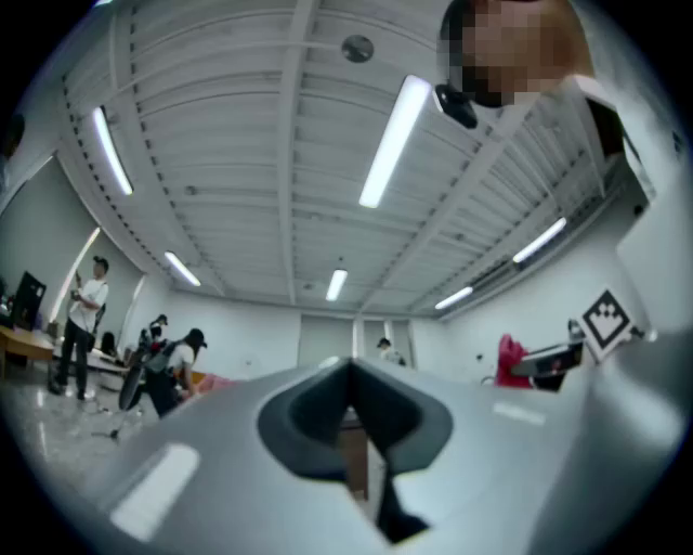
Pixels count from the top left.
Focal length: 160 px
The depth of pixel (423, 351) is 4.48 meters.
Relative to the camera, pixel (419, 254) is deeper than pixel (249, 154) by 1.45 meters.
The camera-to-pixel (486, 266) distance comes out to 2.57 meters.
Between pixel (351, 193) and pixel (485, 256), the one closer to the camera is pixel (351, 193).
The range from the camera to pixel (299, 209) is 1.90 meters.
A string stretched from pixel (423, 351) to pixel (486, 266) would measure 3.15 meters.
